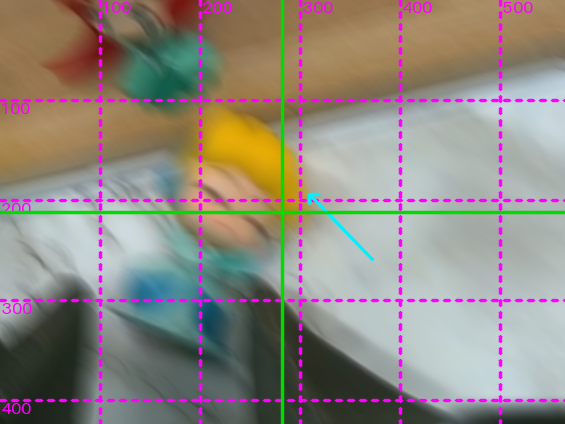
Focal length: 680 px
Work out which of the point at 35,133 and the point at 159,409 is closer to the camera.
The point at 159,409 is closer to the camera.

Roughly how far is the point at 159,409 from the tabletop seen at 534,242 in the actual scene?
Straight line: 8.7 centimetres.

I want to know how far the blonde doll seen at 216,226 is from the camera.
Maybe 14.2 centimetres.

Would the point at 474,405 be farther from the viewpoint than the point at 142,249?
No.

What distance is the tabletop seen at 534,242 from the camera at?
14.6 centimetres, roughly.

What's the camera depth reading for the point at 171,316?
Estimated at 13.5 centimetres.

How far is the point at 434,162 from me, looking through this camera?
Looks like 16.1 centimetres.

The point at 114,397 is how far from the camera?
15.2 centimetres or so.

